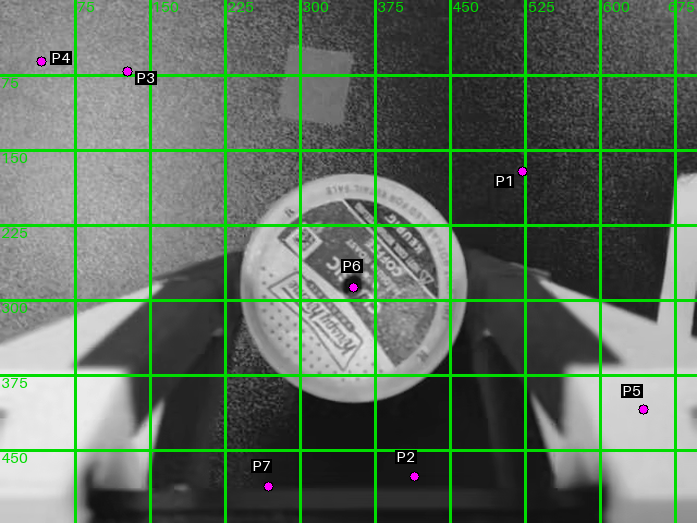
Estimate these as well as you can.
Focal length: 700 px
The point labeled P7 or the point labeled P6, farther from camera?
the point labeled P7
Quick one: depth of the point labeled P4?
19.7 cm
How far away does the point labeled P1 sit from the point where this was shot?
19.1 cm
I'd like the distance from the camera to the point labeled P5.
6.3 cm
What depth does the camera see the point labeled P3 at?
19.6 cm
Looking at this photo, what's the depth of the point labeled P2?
18.9 cm
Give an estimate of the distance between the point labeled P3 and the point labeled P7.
12.2 cm
